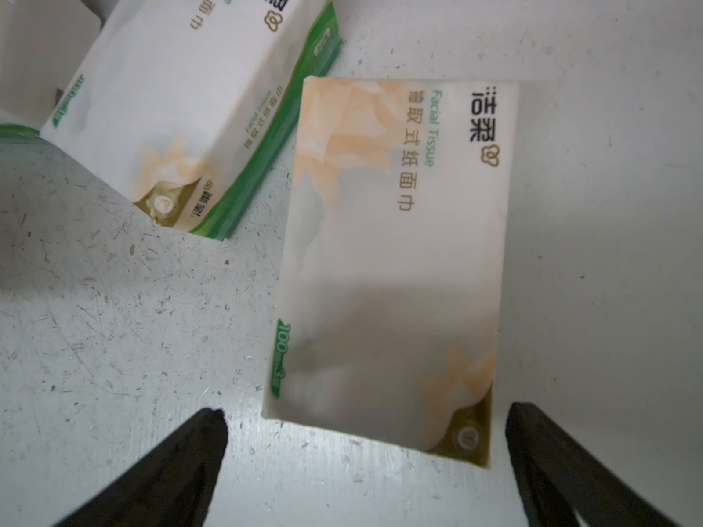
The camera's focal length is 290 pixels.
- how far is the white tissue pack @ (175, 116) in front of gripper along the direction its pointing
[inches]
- 3.5 inches
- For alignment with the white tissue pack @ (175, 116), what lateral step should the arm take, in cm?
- 8.8 centimetres to the left
